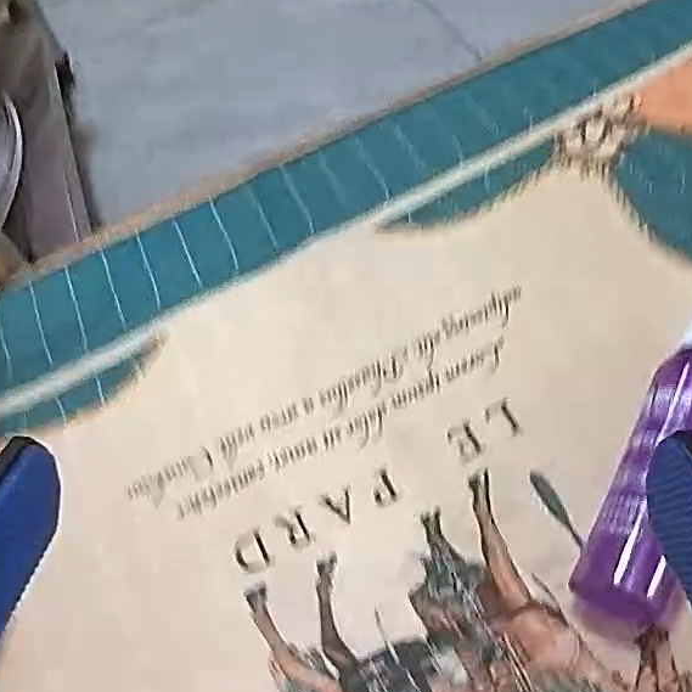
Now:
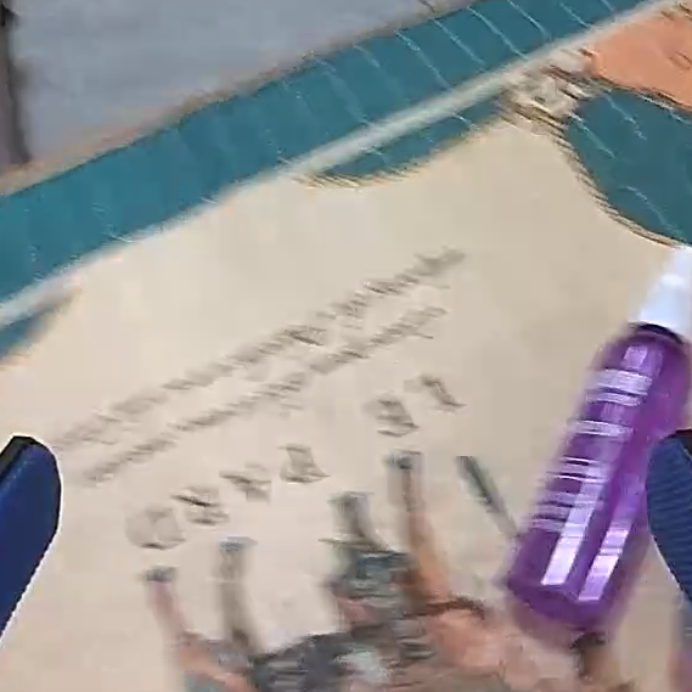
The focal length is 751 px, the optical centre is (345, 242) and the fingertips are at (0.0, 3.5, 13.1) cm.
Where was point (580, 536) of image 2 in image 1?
[642, 540]
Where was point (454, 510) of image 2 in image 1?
[527, 522]
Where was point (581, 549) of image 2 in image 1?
[642, 552]
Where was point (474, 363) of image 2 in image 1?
[540, 388]
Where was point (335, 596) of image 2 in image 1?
[417, 605]
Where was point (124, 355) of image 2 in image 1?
[217, 395]
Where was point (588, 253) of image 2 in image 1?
[638, 283]
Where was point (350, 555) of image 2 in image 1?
[430, 567]
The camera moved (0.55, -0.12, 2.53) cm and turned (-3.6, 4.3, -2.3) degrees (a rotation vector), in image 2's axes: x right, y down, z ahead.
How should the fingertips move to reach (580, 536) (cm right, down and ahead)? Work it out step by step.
Same point in image 1: (642, 540)
Lens distortion: too large to triangulate
Depth ~ 17.8 cm
Right of the camera ~ 6.1 cm
Down from the camera ~ 7.7 cm
Offset = (right, down, depth) - fingertips = (6.1, 7.7, 17.8) - (0.0, 3.5, 13.1) = (6.1, 4.2, 4.7) cm
Between the fingers? no
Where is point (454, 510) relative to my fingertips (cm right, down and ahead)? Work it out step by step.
Same point in image 1: (527, 522)
Lens distortion: too large to triangulate
Depth ~ 21.5 cm
Right of the camera ~ 3.3 cm
Down from the camera ~ 8.1 cm
Offset = (right, down, depth) - fingertips = (3.3, 8.1, 21.5) - (0.0, 3.5, 13.1) = (3.3, 4.6, 8.4) cm
Between the fingers? no
